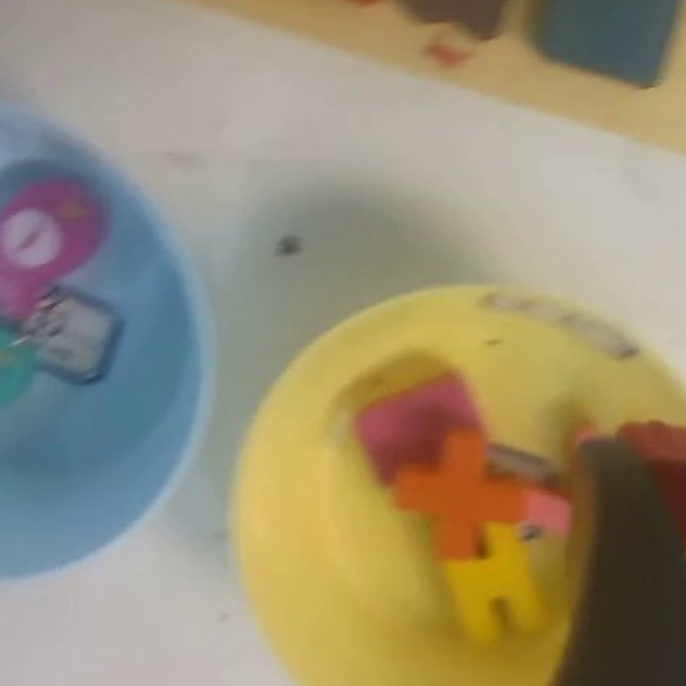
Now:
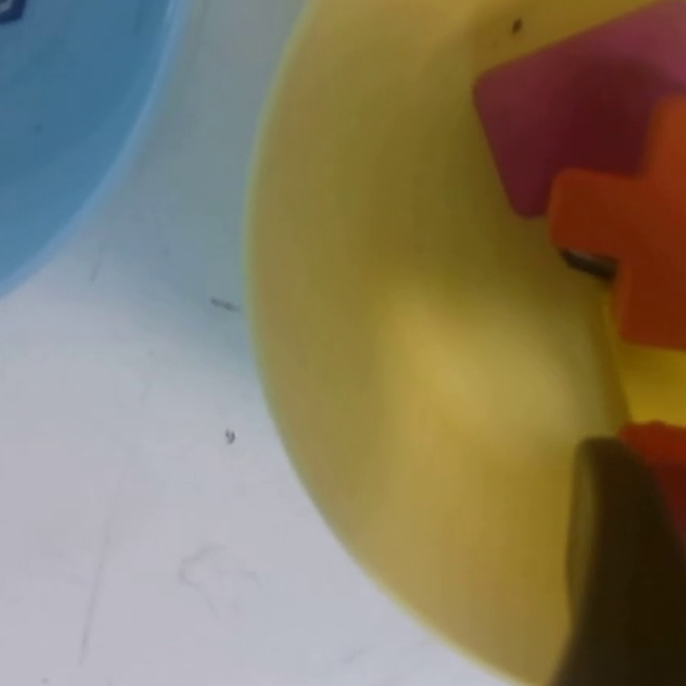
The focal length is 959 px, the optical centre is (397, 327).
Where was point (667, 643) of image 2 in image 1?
on the gripper
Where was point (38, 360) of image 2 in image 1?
[103, 575]
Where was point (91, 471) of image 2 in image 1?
[133, 645]
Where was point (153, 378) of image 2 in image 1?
[173, 583]
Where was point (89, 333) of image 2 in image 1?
[135, 557]
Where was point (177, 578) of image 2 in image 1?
out of view
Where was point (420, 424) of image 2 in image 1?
[333, 607]
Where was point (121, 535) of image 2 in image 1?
out of view
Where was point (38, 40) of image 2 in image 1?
[113, 391]
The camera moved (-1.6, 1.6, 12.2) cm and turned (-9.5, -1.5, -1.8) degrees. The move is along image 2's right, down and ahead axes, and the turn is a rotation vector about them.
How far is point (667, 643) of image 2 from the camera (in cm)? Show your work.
Same point in image 1: it moves with the camera, so can't triangulate
Estimated depth: about 7.0 cm
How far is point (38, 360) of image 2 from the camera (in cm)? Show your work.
Same point in image 1: (103, 575)
Lens distortion: small
Without the rotation = (103, 575) rotated by (9.5, 1.5, 1.8) degrees = (133, 401)
Shift in x = 133 - 38 = 95 px
Pixels from centre = 133 - 397 = -264 px
Depth = (focal length * move right - pixels from centre * move ahead) / shift = (959 * (-1.6) - (-264) * 12.2) / 95 = (-1534.4 - (-3220.8)) / 95 = 1686.4 / 95 = 17.8 cm
